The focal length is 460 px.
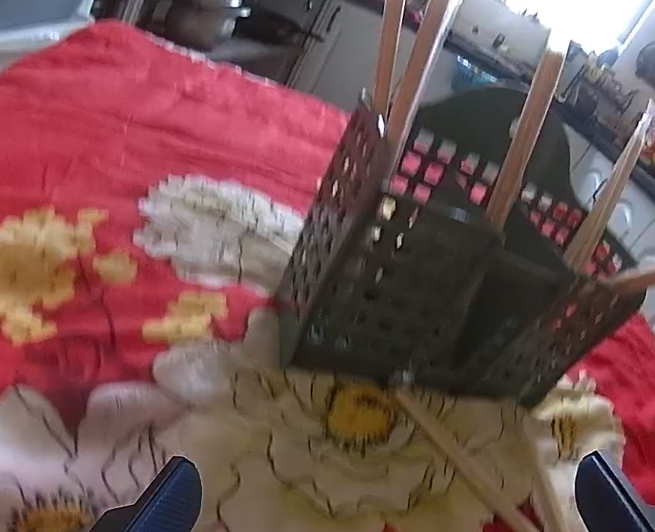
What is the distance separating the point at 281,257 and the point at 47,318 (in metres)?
0.141

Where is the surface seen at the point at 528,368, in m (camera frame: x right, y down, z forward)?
(0.114, 0.057, 0.242)

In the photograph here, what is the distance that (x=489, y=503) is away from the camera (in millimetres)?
191

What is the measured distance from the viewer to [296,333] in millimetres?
207

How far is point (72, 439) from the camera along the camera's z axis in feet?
0.459

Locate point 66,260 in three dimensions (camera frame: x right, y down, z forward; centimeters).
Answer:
(-13.2, -0.8, 20.7)

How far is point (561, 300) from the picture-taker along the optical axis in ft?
0.682

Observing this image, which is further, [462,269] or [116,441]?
[462,269]

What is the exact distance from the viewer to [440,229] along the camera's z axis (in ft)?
0.581

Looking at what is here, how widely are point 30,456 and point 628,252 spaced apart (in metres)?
0.306

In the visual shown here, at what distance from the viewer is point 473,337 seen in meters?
0.224

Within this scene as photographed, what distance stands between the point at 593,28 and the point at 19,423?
2.674m

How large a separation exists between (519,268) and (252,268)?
14.5cm

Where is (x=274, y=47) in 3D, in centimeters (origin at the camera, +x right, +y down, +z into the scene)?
(-21.4, -82.3, 159.1)

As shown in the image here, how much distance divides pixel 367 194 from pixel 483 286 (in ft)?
0.246

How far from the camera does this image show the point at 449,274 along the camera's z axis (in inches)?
7.56

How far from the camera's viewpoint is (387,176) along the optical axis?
0.164 metres

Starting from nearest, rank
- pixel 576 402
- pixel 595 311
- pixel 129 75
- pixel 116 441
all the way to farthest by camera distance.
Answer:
pixel 116 441 → pixel 595 311 → pixel 576 402 → pixel 129 75

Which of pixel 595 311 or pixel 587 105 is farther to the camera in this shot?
pixel 587 105

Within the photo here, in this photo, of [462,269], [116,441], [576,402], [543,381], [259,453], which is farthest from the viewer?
[576,402]

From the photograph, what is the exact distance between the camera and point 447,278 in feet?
0.634

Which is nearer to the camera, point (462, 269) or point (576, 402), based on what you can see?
point (462, 269)

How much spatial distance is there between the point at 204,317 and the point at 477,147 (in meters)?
0.164
